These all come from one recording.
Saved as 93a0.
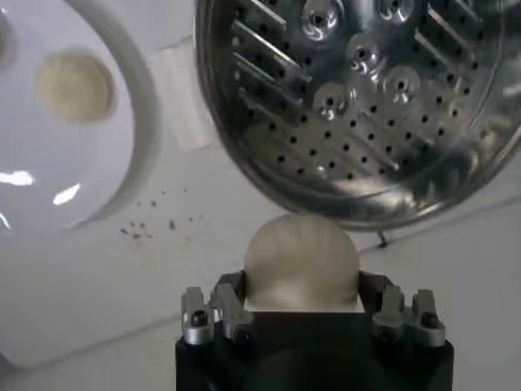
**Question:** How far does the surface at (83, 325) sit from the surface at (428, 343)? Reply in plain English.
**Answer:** As the crow flies, the surface at (428, 343) to the surface at (83, 325) is 584 mm.

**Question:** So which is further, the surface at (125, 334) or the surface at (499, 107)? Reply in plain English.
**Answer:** Looking at the surface at (125, 334) and the surface at (499, 107), the one further back is the surface at (125, 334).

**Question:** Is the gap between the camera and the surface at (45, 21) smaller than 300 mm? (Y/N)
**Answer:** N

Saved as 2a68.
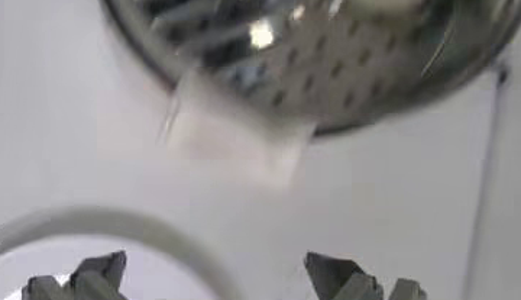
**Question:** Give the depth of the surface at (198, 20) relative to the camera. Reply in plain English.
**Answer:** Seen from the camera, the surface at (198, 20) lies at a depth of 331 mm.

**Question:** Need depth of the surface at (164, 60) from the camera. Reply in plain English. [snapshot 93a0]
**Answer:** In camera coordinates, the surface at (164, 60) has a depth of 259 mm.

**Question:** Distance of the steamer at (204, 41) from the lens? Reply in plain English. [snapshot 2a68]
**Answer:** Along the camera's viewing axis, the steamer at (204, 41) is 331 mm out.

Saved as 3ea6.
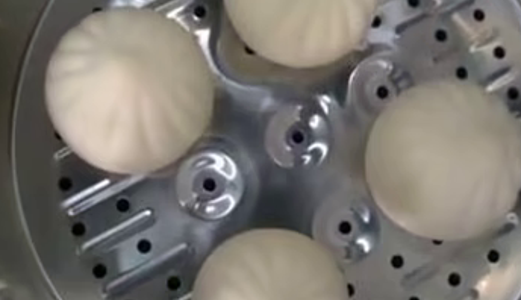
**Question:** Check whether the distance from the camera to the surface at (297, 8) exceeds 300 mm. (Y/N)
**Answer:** N

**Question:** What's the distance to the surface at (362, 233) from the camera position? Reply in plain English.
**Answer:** Along the camera's viewing axis, the surface at (362, 233) is 249 mm out.

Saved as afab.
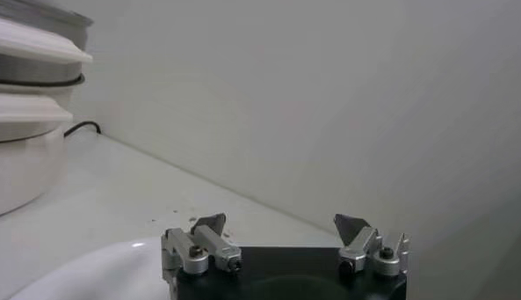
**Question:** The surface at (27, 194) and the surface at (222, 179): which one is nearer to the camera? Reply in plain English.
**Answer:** When the surface at (27, 194) and the surface at (222, 179) are compared by distance to the camera, the closer is the surface at (27, 194).

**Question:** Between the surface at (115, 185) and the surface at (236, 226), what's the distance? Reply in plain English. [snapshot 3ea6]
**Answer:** The direct distance between the surface at (115, 185) and the surface at (236, 226) works out to 64 mm.

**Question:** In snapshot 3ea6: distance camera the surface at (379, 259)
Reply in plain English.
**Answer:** The distance from the camera to the surface at (379, 259) is 247 mm.

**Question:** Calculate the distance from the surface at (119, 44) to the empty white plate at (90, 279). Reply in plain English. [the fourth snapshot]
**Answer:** The real-world distance between the surface at (119, 44) and the empty white plate at (90, 279) is approximately 469 mm.

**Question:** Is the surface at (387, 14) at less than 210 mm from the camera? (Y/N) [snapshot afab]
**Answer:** N

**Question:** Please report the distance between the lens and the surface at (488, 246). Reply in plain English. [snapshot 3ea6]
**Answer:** The surface at (488, 246) is at a depth of 248 mm.

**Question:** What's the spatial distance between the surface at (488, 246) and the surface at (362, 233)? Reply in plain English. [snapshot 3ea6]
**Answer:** The distance from the surface at (488, 246) to the surface at (362, 233) is 64 mm.

